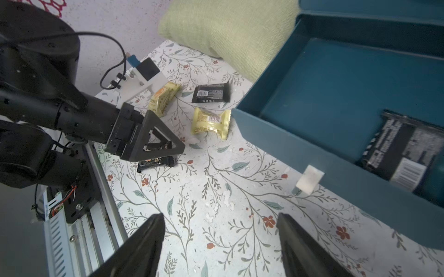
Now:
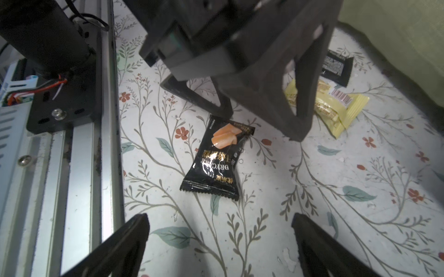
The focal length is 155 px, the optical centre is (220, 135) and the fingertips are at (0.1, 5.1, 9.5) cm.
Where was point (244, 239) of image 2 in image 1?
[187, 219]
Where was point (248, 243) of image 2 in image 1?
[189, 220]
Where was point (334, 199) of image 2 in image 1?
[228, 175]
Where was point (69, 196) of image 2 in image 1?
[100, 244]
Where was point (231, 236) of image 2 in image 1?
[180, 221]
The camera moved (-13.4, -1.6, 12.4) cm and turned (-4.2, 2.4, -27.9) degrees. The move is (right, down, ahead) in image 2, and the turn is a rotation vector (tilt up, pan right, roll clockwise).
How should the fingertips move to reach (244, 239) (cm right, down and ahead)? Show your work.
Same point in image 1: (187, 219)
Lens distortion: small
With the camera's turn undone = (187, 219) rotated by (4.2, -2.4, 27.9) degrees = (149, 180)
Disparity in x = 149 - 244 = -95 px
Pixels from centre = 149 - 220 = -71 px
Depth = (focal length * move right - pixels from centre * move ahead) / disparity = (155 * (-13.4) - (-71) * 12.4) / (-95) = (-2077 - (-880.4)) / (-95) = -1196.6 / (-95) = 12.6 cm
Right of the camera: about 2.0 cm
Down from the camera: about 7.9 cm
Offset = (right, down, depth) - fingertips = (2.0, 7.9, 12.6) - (0.1, 5.1, 9.5) = (1.9, 2.8, 3.1) cm
If I closed now, would that point be between the fingertips? no
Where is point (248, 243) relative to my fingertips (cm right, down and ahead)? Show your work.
Same point in image 1: (189, 220)
Lens distortion: small
With the camera's turn undone = (189, 220) rotated by (4.2, -2.4, 27.9) degrees = (151, 182)
Disparity in x = 151 - 248 = -97 px
Pixels from centre = 151 - 220 = -69 px
Depth = (focal length * move right - pixels from centre * move ahead) / disparity = (155 * (-13.4) - (-69) * 12.4) / (-97) = (-2077 - (-855.6)) / (-97) = -1221.4 / (-97) = 12.6 cm
Right of the camera: about 2.3 cm
Down from the camera: about 8.2 cm
Offset = (right, down, depth) - fingertips = (2.3, 8.2, 12.6) - (0.1, 5.1, 9.5) = (2.2, 3.1, 3.1) cm
If I closed now, would that point be between the fingertips? no
